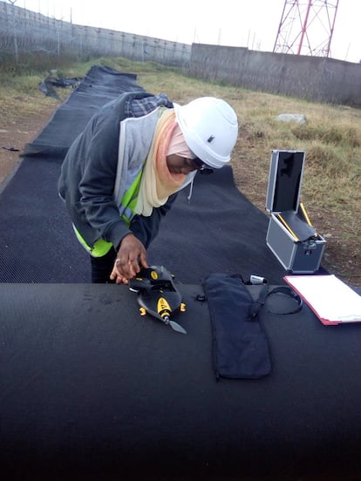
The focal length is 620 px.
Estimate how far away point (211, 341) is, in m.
2.353
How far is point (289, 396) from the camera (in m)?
2.280
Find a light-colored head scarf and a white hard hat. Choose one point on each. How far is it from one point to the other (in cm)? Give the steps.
Light-colored head scarf: at (159, 166), depth: about 252.6 cm
White hard hat: at (208, 129), depth: about 237.9 cm
Gap across the image: about 23.1 cm
Depth gap = 252.6 - 237.9 = 14.7 cm
Distance = sqrt(gap across the image^2 + depth gap^2) = sqrt(23.1^2 + 14.7^2) = 27.4 cm
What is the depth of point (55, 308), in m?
2.395
